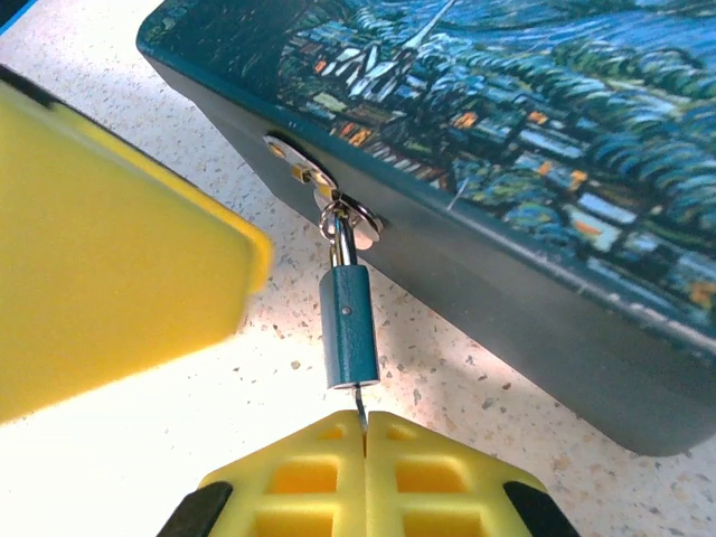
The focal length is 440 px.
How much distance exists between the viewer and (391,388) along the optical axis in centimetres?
12.8

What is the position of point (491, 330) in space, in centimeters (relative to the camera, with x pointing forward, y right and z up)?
(10.4, 3.1, -1.4)

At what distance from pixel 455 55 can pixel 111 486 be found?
0.166m

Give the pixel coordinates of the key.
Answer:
[358, 405]

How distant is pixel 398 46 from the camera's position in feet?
0.263

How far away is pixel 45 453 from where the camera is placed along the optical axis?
16.6 centimetres

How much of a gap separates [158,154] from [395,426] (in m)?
0.214

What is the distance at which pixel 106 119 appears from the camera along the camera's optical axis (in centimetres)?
28.0

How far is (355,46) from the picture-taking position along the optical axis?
0.085 m

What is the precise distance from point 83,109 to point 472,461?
345 mm

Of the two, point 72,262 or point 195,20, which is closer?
point 72,262

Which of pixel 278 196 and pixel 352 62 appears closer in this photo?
pixel 352 62

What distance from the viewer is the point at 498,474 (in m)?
0.065

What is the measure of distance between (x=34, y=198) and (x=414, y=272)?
0.279 feet

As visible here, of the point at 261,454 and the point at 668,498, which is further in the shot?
the point at 668,498

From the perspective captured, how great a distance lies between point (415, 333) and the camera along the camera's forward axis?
0.133 meters

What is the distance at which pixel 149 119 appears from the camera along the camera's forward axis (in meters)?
0.260

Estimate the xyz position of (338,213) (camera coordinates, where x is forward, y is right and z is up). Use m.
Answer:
(0.096, -0.005, 0.013)

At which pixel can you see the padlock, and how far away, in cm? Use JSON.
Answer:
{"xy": [344, 324], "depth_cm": 8.9}
